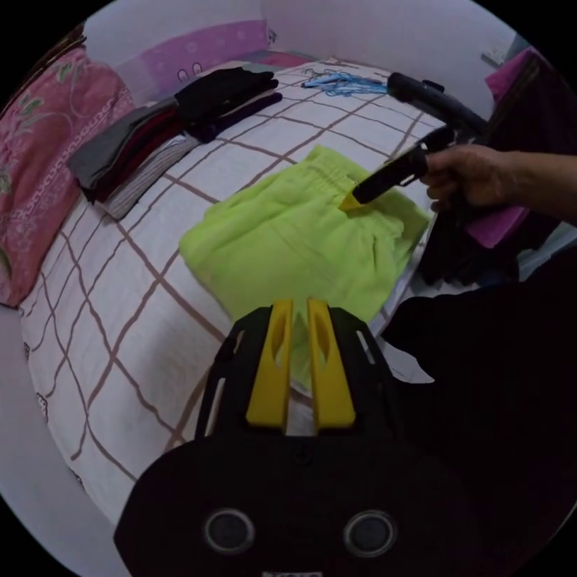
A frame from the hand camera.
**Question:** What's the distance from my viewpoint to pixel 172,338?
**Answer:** Looks like 299 millimetres.

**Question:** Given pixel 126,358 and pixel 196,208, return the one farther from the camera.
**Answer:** The more distant is pixel 196,208.

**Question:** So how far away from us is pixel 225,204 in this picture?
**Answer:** 353 millimetres from the camera.

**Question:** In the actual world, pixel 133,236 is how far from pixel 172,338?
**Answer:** Estimated: 295 millimetres.

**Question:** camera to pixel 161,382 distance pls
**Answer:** It's 274 millimetres away.

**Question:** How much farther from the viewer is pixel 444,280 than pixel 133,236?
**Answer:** Roughly 665 millimetres farther from the camera.

